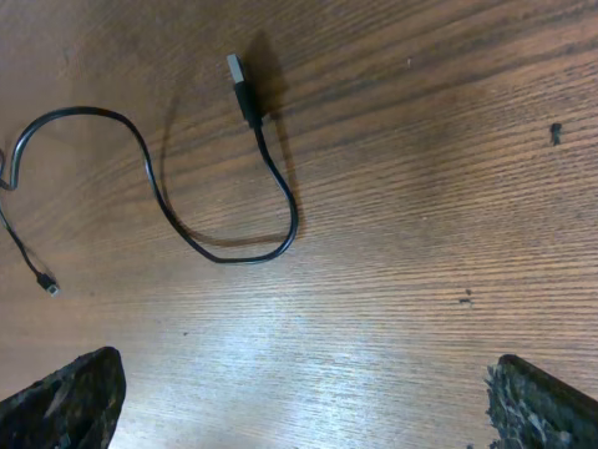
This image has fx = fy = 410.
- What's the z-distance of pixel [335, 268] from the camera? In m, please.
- 0.195m.
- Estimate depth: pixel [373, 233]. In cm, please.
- 17.8cm.
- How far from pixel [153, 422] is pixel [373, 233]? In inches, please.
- 11.7in.
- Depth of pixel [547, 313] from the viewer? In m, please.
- 0.145m.
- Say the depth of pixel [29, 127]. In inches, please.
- 13.1in.
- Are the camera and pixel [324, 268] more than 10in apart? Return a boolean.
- False
